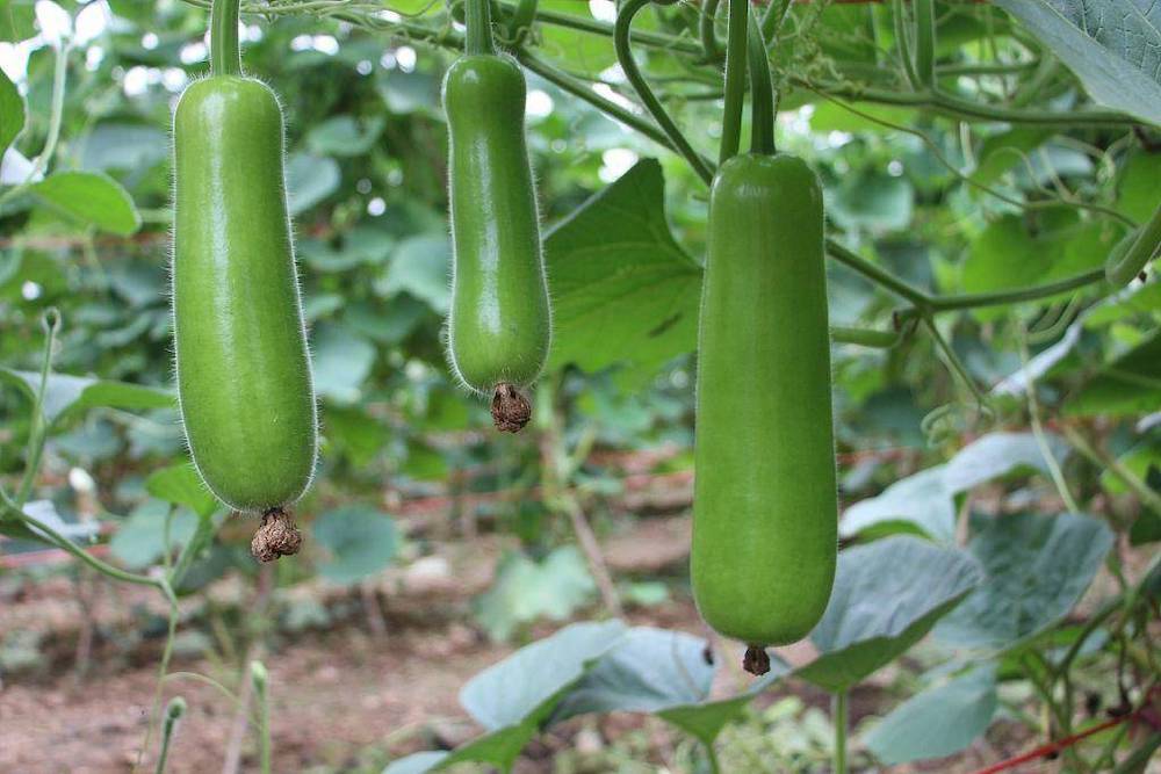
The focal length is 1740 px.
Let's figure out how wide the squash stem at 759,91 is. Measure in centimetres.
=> about 1.0 centimetres
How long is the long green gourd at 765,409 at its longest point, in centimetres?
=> about 22.0 centimetres
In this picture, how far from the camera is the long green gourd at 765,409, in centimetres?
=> about 74.3 centimetres
